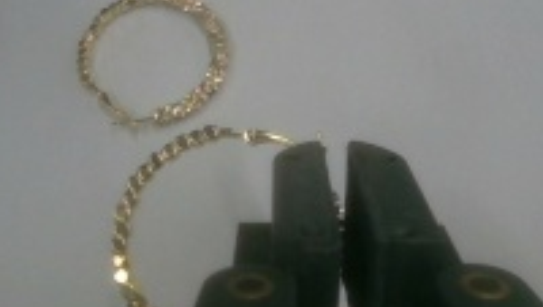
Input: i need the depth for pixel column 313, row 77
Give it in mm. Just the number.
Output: 172
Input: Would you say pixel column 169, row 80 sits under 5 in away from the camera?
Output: Nope.
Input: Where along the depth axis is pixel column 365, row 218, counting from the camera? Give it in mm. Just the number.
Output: 80
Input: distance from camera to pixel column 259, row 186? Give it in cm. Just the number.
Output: 16.0
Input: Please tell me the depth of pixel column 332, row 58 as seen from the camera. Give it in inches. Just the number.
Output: 6.9
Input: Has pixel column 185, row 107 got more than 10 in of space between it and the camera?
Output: Nope.
